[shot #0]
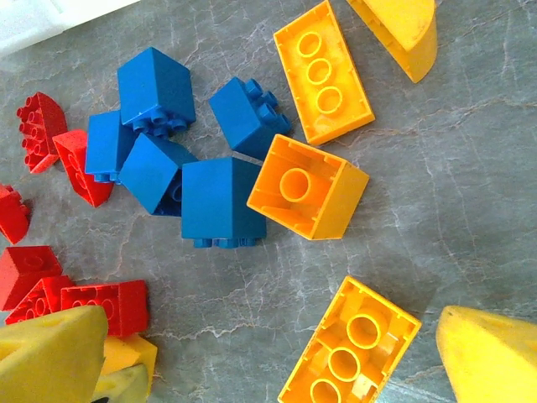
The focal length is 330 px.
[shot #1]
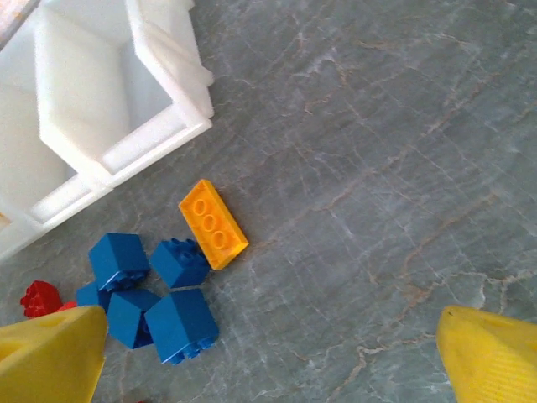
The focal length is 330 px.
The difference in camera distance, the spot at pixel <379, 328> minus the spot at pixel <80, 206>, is -12.4 centimetres.
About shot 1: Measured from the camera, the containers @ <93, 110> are 29.8 centimetres away.
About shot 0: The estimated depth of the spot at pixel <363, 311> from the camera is 13.0 centimetres.
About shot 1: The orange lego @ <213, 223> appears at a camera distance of 24.5 centimetres.
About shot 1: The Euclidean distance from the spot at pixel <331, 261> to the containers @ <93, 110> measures 25.2 centimetres.
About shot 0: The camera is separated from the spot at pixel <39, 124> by 27.0 centimetres.
